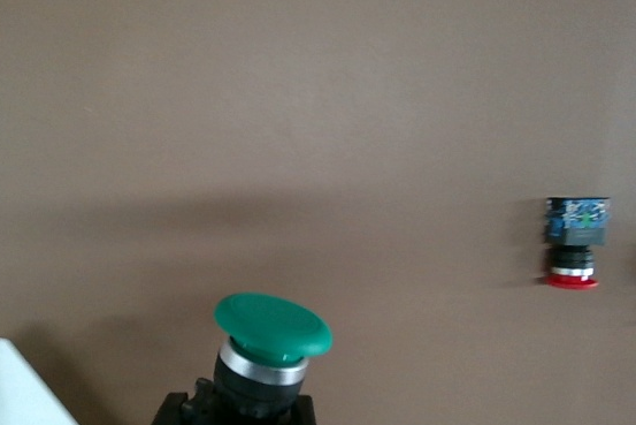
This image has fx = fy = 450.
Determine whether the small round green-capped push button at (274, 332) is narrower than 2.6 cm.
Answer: Nope.
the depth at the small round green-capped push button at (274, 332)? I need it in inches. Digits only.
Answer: 5.7
